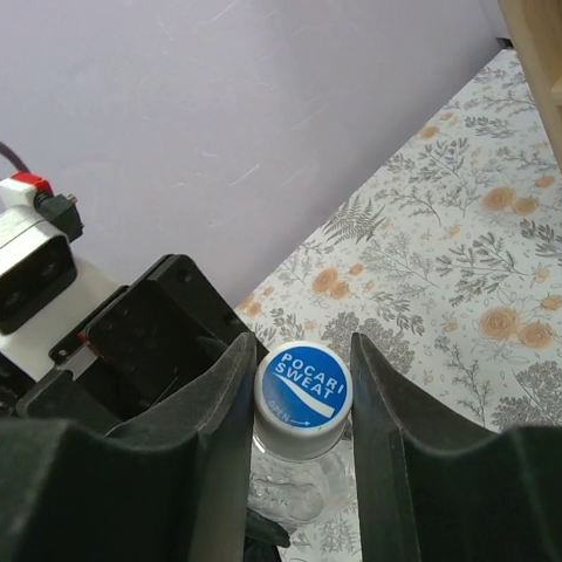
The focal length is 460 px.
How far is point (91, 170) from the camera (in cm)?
63.5
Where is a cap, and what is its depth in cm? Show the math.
Location: (303, 381)
Opposite edges: (303, 341), (303, 459)
Apparent size = 459 − 341 = 118 px
Physical size ≈ 3.0 cm
Depth = focal length × physical size ÷ apparent size = 460 × 3.0 ÷ 118 = 11.7 cm
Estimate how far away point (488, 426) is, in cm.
42.8
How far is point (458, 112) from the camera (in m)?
0.731
